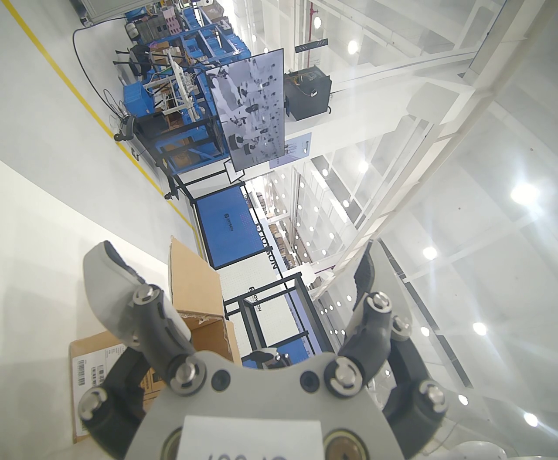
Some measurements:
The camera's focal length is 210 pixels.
Find the depth of the point at (274,5). In feet, please. A rough figure will do.
14
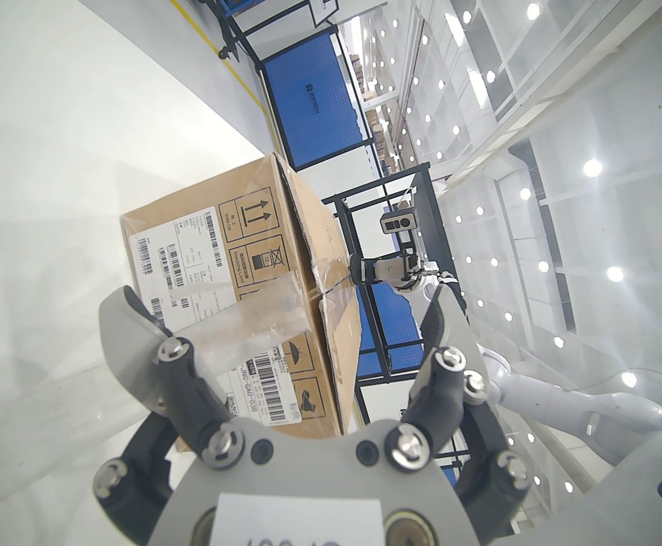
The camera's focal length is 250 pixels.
Find the depth of the point at (439,134). In feet, please. A rough figure will do.
17
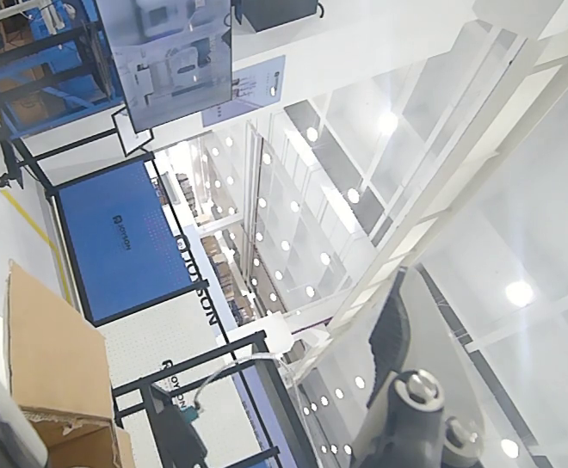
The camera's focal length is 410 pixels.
Find the depth of the point at (499,403). In feet, please. A rough figure will do.
18
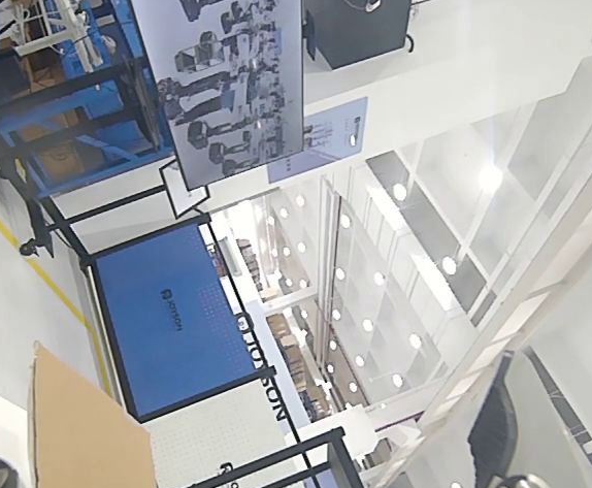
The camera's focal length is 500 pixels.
Find the depth of the point at (37,11). In feet, please. A rough figure will do.
10
